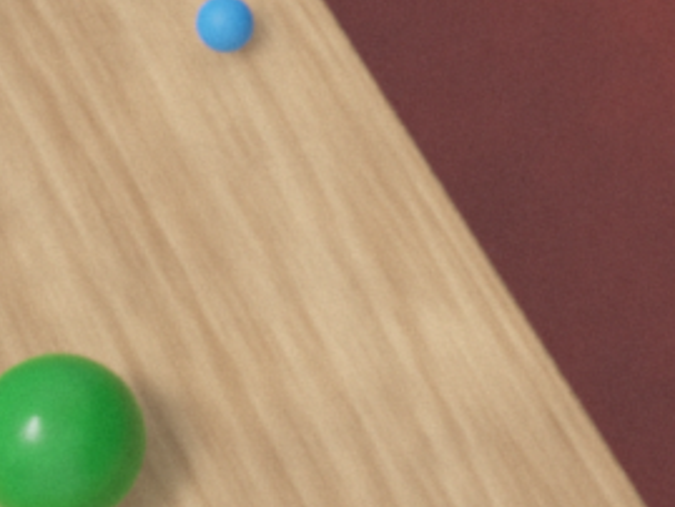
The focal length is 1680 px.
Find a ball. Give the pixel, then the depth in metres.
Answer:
[56, 440], 0.611 metres

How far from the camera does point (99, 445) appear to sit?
616mm

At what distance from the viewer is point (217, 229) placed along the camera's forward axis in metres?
0.71

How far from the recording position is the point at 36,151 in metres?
0.73

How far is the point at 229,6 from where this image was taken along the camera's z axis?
0.73 metres
